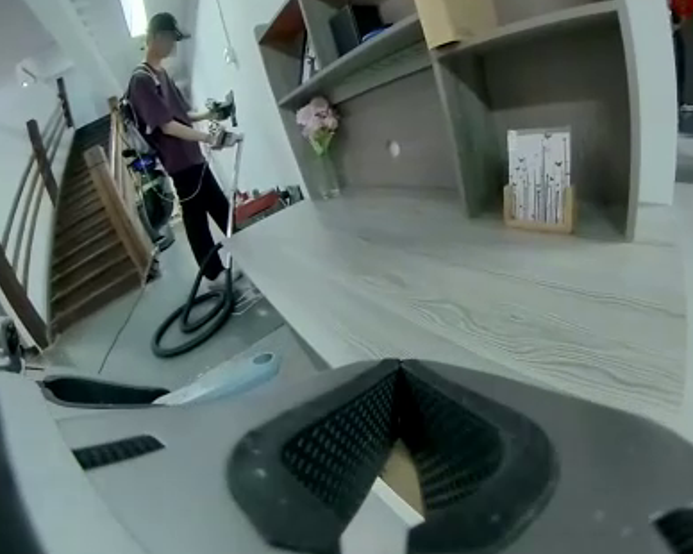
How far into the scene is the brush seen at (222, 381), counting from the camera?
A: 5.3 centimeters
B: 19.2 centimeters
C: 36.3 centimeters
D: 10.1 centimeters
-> B
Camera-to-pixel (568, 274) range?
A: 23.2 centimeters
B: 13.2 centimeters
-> A
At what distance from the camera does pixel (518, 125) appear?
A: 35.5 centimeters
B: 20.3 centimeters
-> A
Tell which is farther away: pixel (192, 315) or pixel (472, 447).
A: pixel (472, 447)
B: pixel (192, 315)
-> B
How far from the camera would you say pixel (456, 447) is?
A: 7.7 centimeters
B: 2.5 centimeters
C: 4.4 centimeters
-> A
